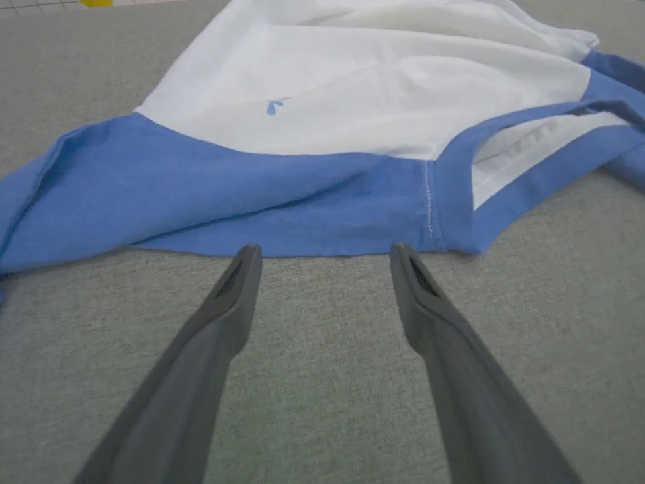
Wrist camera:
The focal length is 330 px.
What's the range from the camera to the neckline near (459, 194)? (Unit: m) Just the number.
0.172
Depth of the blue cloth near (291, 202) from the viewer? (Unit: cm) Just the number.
17.8
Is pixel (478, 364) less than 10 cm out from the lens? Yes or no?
Yes
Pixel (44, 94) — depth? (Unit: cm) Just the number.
21.8
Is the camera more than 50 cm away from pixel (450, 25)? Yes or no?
No
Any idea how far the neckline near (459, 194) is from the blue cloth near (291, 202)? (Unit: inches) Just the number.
3.5
